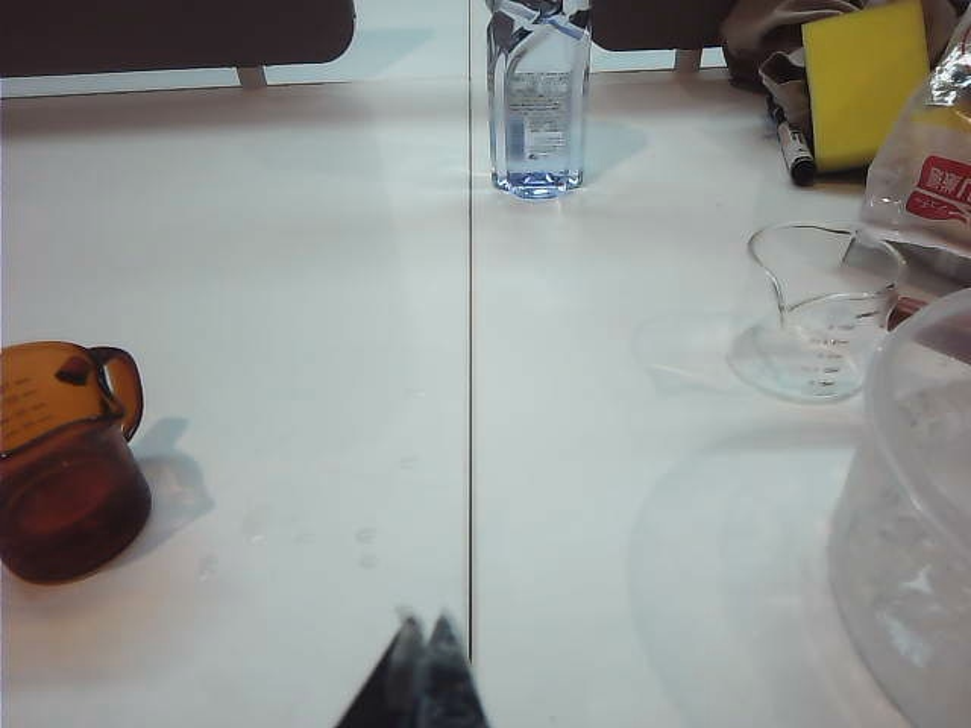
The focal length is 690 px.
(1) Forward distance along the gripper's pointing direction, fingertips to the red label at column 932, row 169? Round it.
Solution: Roughly 0.28 m ahead of the tips.
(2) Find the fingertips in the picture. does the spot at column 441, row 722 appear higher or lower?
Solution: In the picture, the spot at column 441, row 722 appears lower than the fingertips.
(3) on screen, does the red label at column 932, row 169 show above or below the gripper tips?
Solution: The red label at column 932, row 169 appears above the gripper tips in the frame.
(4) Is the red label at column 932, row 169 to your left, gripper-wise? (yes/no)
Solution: no
